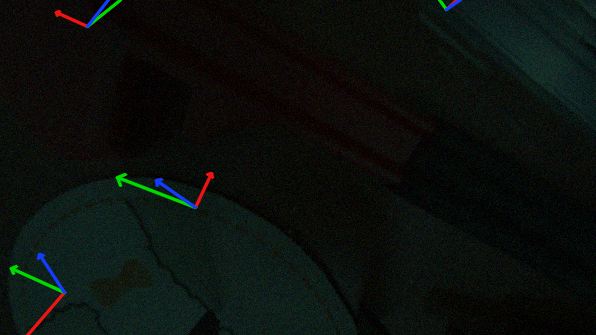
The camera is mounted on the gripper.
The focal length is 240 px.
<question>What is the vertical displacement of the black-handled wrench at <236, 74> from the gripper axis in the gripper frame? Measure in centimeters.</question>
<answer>Up by 8.5 centimetres</answer>
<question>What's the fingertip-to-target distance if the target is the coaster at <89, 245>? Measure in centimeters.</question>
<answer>About 9.0 centimetres</answer>
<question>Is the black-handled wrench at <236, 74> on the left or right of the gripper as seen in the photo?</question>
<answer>Left</answer>
